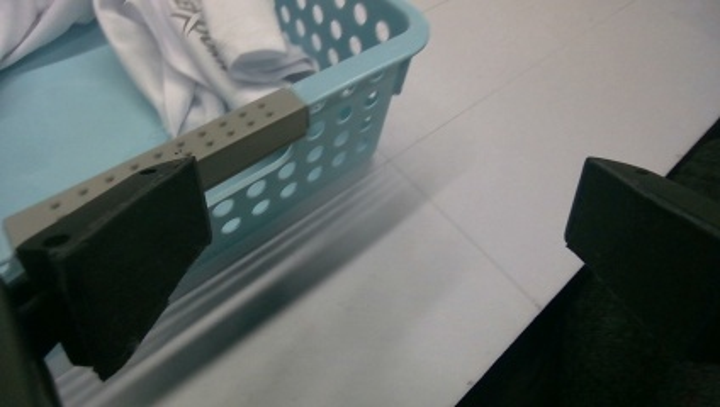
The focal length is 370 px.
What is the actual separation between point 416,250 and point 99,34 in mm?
247

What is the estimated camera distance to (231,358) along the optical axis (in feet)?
0.50

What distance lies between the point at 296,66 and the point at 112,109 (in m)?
0.11

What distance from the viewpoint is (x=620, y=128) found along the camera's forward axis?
0.24 m

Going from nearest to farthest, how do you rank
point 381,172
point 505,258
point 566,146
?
point 505,258 → point 381,172 → point 566,146

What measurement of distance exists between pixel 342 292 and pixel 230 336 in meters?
0.05

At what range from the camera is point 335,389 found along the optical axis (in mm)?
149

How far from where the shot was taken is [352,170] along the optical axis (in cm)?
20.4

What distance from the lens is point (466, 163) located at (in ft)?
0.70

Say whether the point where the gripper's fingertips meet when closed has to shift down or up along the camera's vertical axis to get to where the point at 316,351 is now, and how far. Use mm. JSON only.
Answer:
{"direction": "down", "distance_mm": 67}

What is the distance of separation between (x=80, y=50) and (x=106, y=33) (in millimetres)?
41

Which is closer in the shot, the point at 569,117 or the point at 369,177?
the point at 369,177

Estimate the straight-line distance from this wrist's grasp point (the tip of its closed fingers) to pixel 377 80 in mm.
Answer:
58

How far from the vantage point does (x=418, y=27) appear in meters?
0.14

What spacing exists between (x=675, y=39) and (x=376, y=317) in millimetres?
338

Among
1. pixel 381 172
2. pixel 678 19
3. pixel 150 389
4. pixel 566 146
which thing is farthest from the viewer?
pixel 678 19

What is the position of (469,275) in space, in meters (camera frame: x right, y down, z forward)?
(0.053, 0.035, 0.178)

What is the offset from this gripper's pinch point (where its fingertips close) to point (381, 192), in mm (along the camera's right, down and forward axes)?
(7, -1, 91)

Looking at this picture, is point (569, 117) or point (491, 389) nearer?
point (491, 389)

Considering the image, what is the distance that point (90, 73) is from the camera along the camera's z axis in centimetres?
22.1

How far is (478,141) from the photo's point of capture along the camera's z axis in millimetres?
223

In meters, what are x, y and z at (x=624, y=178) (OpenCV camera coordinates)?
(0.051, -0.005, 0.071)

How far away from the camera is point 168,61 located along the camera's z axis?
201 millimetres

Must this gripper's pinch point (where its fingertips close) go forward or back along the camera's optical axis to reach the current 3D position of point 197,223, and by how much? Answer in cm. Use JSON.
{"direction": "back", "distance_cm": 2.7}

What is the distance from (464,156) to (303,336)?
0.438 ft

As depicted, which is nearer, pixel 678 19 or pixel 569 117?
pixel 569 117

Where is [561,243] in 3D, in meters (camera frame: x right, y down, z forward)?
(0.105, 0.021, 0.192)
